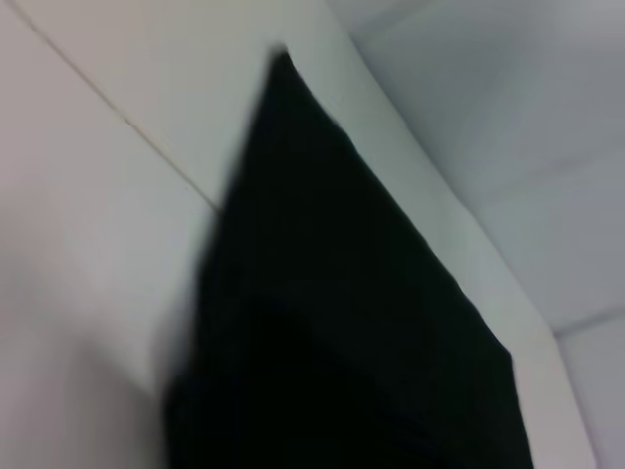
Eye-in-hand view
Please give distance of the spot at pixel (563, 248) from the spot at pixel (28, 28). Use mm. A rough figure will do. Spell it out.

nine hundred eighty-eight millimetres

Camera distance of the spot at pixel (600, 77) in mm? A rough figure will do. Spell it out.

eight hundred sixty-seven millimetres

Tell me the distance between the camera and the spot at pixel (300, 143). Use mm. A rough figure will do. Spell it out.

five hundred twelve millimetres

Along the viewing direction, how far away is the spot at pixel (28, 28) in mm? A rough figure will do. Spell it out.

two hundred eighty-nine millimetres

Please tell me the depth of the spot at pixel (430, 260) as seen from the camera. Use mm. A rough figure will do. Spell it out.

six hundred eighty-two millimetres

